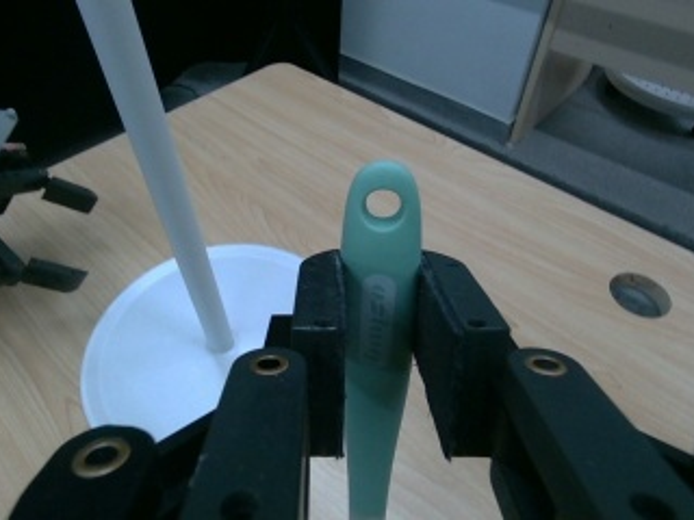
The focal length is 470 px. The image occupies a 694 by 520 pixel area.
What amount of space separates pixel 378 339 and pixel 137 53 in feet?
0.511

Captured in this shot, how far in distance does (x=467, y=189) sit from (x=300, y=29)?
1152mm

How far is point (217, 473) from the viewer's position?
1.98 inches

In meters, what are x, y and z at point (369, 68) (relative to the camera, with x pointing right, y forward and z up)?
(0.084, 1.741, 0.710)

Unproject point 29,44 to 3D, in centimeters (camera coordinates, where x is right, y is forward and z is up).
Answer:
(-82.6, 119.8, 56.1)

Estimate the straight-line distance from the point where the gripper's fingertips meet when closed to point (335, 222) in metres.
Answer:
0.356

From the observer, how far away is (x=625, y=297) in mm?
413

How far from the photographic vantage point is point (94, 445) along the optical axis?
0.187 feet

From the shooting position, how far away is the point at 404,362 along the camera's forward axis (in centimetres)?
11.8

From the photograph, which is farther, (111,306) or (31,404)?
(111,306)

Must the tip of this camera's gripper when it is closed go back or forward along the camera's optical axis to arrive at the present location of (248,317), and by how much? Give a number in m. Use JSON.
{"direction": "forward", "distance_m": 0.263}

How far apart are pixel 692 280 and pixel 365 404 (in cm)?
42.8

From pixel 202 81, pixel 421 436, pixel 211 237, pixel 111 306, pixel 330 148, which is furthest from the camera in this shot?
pixel 202 81

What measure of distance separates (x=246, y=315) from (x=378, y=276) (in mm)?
294

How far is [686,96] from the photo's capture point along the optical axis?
5.041 ft

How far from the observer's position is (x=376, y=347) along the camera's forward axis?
0.367ft

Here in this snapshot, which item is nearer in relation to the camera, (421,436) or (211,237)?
(421,436)

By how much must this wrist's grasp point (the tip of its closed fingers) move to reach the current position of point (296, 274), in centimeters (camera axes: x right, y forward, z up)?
(-5.0, 29.3, -0.6)

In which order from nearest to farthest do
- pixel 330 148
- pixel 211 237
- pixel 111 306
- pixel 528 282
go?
pixel 111 306, pixel 528 282, pixel 211 237, pixel 330 148

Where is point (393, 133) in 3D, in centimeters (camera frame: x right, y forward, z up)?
(5.6, 56.8, 15.3)

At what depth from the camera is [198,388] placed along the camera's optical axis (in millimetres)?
335

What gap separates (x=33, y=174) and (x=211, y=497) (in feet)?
1.422

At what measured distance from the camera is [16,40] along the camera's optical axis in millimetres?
1169

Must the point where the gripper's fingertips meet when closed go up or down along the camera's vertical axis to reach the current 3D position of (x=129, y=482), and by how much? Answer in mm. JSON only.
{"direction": "down", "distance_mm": 18}

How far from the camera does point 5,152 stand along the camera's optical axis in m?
0.377

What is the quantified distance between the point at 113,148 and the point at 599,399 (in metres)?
0.584

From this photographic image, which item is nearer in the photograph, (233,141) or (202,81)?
(233,141)
